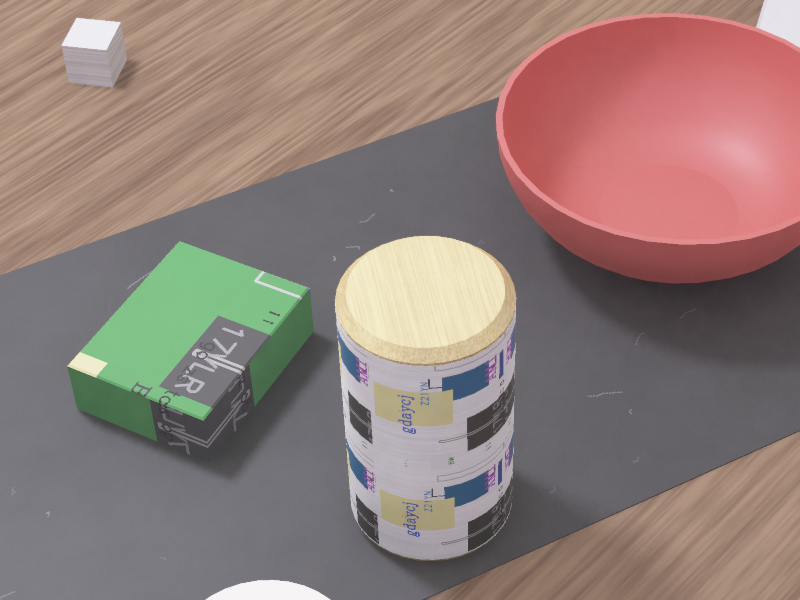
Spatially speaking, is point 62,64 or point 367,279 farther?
point 62,64

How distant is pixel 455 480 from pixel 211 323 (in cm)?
15.2

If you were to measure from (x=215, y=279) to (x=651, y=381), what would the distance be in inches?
7.72

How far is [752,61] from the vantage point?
2.870ft

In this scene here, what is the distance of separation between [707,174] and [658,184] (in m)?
0.025

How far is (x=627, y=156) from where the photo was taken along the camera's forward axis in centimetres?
88.6

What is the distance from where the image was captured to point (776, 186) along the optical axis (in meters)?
0.859

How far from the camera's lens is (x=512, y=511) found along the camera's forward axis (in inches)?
29.09

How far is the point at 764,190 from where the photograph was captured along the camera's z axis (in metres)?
0.862

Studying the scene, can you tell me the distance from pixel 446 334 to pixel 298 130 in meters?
0.301

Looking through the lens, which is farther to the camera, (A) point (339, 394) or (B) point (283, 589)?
(A) point (339, 394)

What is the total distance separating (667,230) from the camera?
33.44 inches

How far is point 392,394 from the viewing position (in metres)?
0.652

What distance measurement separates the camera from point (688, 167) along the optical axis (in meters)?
0.881

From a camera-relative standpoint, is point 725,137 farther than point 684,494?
Yes

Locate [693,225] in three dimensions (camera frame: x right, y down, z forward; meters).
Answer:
(0.138, -0.035, 0.851)

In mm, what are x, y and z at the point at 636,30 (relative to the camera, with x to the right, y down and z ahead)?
(115, -131, 880)
